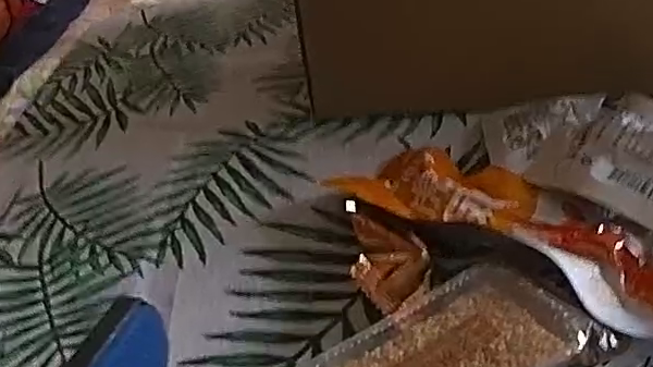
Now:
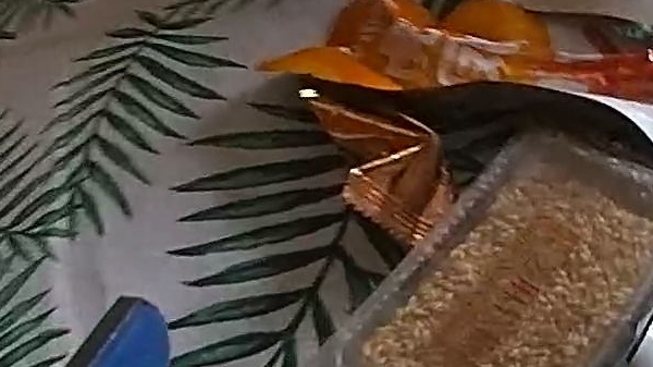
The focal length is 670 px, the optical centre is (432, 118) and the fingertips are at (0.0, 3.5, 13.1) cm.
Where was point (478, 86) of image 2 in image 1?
[466, 225]
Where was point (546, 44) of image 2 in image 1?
[531, 207]
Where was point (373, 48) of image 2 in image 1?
[407, 186]
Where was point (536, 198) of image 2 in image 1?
[480, 305]
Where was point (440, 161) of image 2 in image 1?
[425, 270]
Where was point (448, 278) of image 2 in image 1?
[404, 342]
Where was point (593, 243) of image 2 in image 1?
[509, 341]
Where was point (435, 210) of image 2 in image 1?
[411, 300]
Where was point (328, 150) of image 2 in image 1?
[355, 250]
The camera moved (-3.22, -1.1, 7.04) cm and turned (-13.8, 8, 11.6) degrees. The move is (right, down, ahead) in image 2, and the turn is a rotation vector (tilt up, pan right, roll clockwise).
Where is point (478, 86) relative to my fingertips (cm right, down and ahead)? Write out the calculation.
Match in image 1: (466, 225)
Lens distortion: small
Corrected for the turn = (466, 225) rotated by (13.8, -8, -11.6) degrees = (377, 64)
Shift in x = 377 − 478 = -101 px
Pixels from centre = 377 − 432 = -55 px
Depth = (focal length × move right − pixels from centre × move ahead) / shift = (670 × (-3.22) − (-55) × 7.04) / (-101) = (-2157.4 − (-387.2)) / (-101) = -1770.2 / (-101) = 17.5 cm
Right of the camera = (x − centre x) × depth / focal length = (478 − 432) × 17.5 / 670 = 1.2 cm
Down from the camera = (y − centre y) × depth / focal length = (86 − 118) × 17.5 / 670 = -0.8 cm
From the fingertips = (right, down, depth) − fingertips = (1.2, -0.8, 17.5) − (0.0, 3.5, 13.1) = (1.2, -4.3, 4.4) cm
Between the fingers? no
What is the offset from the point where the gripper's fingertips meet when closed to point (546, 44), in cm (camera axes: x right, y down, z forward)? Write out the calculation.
Match in image 1: (531, 207)
Lens distortion: small
Corrected for the turn = (531, 207) rotated by (13.8, -8, -11.6) degrees = (436, 33)
Shift in x = 436 − 546 = -110 px
Pixels from centre = 436 − 432 = 4 px
Depth = (focal length × move right − pixels from centre × move ahead) / shift = (670 × (-3.22) − 4 × 7.04) / (-110) = (-2157.4 − 28.16) / (-110) = -2185.56 / (-110) = 19.9 cm
Right of the camera = (x − centre x) × depth / focal length = (546 − 432) × 19.9 / 670 = 3.4 cm
Down from the camera = (y − centre y) × depth / focal length = (44 − 118) × 19.9 / 670 = -2.2 cm
From the fingertips = (right, down, depth) − fingertips = (3.4, -2.2, 19.9) − (0.0, 3.5, 13.1) = (3.4, -5.7, 6.8) cm
Between the fingers? no
